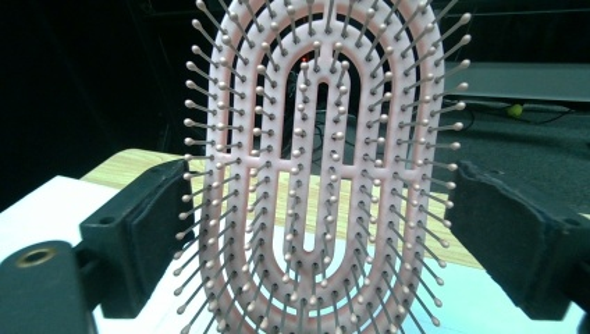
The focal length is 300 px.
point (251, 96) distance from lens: 9.6 centimeters
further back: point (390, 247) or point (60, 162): point (60, 162)
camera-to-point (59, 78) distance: 98.2 centimeters
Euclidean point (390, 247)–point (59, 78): 123.5 centimeters
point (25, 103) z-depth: 89.9 centimeters
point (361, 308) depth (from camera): 9.6 centimeters
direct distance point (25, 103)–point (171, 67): 50.6 centimeters
